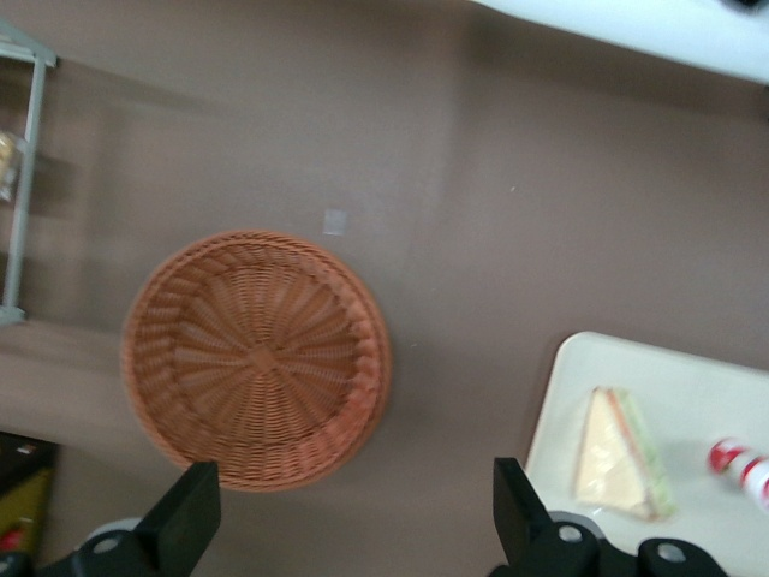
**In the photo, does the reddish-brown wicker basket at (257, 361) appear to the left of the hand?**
Yes.

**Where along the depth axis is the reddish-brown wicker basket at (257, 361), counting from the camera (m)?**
About 0.558 m.

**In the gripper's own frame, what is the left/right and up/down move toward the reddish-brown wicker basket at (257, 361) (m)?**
Left: 0.142 m, down: 0.092 m.

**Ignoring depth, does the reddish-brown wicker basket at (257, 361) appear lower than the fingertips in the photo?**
No.

